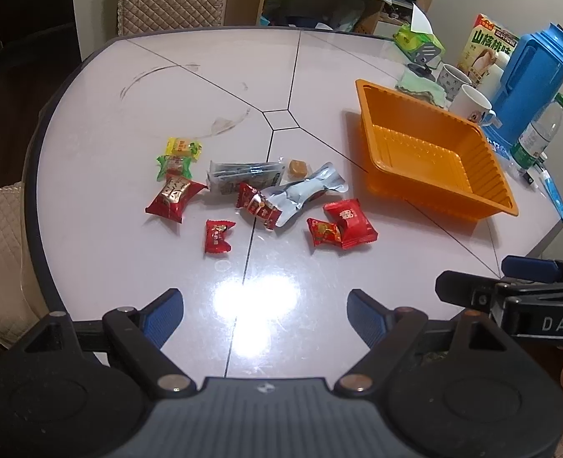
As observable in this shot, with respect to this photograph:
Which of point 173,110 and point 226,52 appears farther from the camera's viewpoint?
point 226,52

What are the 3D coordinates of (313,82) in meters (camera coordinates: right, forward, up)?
(0.063, 0.535, 0.272)

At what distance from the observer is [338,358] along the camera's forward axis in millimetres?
283

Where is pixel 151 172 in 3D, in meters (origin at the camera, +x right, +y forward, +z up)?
(-0.158, 0.351, 0.069)

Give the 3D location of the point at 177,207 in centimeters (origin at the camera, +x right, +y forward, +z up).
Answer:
(-10.5, 30.0, 2.1)

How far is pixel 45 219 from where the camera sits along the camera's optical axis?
11.20 inches

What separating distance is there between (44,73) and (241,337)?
2250mm

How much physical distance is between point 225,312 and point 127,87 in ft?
1.305

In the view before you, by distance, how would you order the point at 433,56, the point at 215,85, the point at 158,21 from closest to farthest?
the point at 215,85 < the point at 433,56 < the point at 158,21

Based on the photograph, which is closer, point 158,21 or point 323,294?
point 323,294

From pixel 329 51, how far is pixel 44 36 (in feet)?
8.894

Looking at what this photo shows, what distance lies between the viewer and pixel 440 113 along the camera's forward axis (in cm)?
47.1

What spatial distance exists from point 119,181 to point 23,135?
4.937 ft

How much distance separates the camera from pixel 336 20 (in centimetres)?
130.8

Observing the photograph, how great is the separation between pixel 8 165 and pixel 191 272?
1.510 metres

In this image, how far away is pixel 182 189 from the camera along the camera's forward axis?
1.014ft

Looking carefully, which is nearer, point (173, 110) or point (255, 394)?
point (255, 394)

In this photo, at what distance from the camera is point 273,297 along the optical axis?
0.304m

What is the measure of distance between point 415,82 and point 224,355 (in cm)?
66.8

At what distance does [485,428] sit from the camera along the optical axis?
40 mm

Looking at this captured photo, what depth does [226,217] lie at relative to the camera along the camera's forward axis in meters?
0.341

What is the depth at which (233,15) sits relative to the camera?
1.168 metres

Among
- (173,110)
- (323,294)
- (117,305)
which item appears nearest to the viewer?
(117,305)
